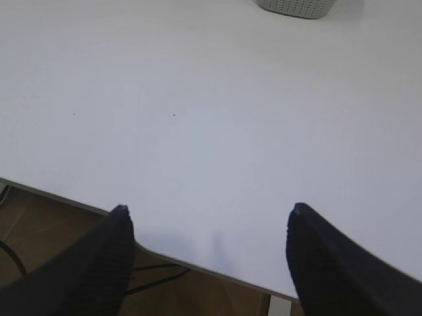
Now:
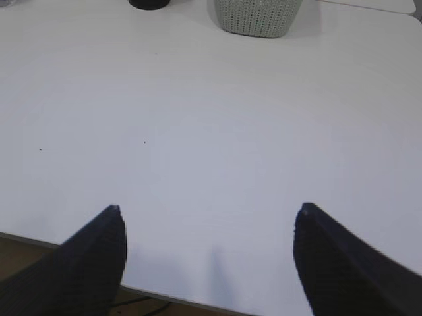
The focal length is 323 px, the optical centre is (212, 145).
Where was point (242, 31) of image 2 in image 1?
[281, 10]
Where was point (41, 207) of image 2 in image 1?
[72, 167]
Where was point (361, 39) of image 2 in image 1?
[404, 27]
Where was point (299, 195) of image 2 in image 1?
[323, 180]
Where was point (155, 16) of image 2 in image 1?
out of view
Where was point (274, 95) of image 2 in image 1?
[307, 78]
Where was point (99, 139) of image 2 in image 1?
[129, 108]
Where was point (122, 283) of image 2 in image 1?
[143, 245]
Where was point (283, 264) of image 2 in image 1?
hidden
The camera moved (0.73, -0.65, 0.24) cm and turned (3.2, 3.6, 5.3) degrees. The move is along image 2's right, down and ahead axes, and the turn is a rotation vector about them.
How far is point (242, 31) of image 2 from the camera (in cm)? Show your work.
Same point in image 1: (281, 10)
Lens distortion: small
With the camera's turn undone = (281, 10) rotated by (-3.2, -3.6, -5.3) degrees = (247, 27)
Disparity in x = 247 - 242 = 5 px, too small to triangulate
Depth by eye ≈ 55.1 cm
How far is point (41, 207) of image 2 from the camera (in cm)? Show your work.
Same point in image 1: (72, 167)
Lens distortion: small
With the camera's turn undone = (72, 167) rotated by (-3.2, -3.6, -5.3) degrees = (50, 200)
Disparity in x = 50 - 41 = 9 px, too small to triangulate
Depth by eye ≈ 34.5 cm
